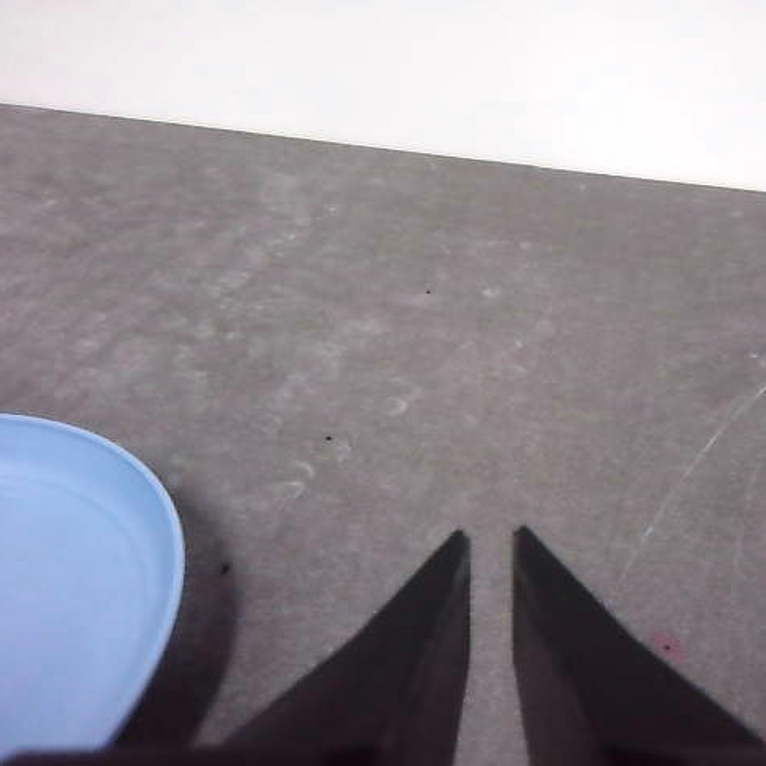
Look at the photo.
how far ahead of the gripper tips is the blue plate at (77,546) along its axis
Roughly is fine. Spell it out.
Eleven centimetres
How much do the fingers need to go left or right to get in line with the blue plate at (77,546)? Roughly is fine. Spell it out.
Fifteen centimetres left
